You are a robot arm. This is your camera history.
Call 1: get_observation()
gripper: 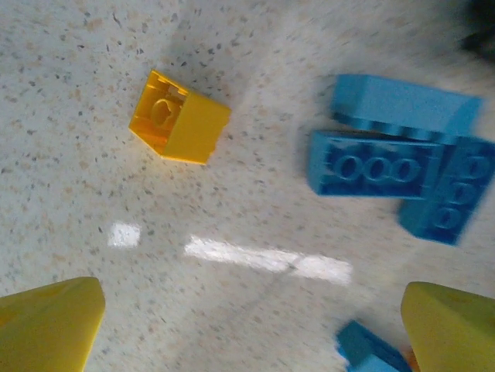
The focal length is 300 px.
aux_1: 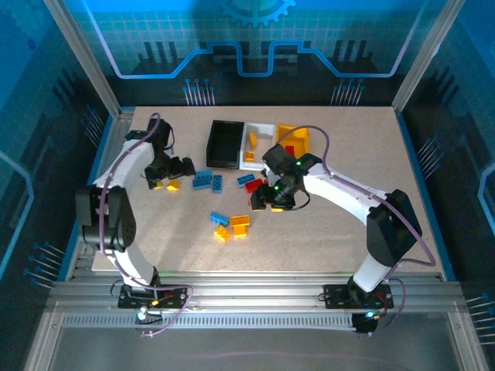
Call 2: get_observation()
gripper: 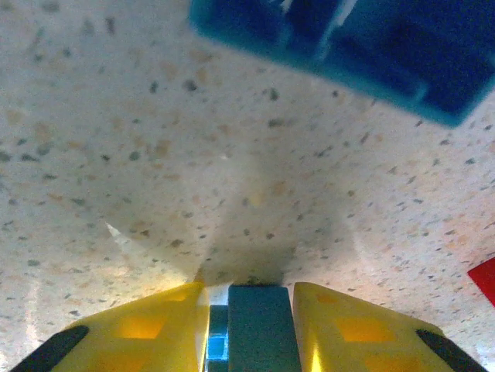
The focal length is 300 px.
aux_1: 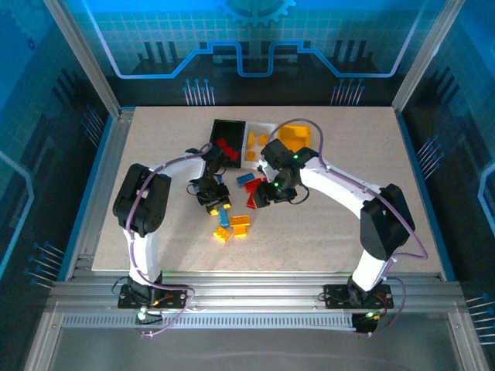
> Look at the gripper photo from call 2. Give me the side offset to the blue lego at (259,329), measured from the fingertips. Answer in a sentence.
Laterally, the blue lego at (259,329) lies away from the gripper tips by 0.2 centimetres to the right.
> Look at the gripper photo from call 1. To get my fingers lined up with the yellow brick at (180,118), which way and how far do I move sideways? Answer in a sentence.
The arm's lateral step to align the jaws with the yellow brick at (180,118) is 3.1 centimetres to the left.
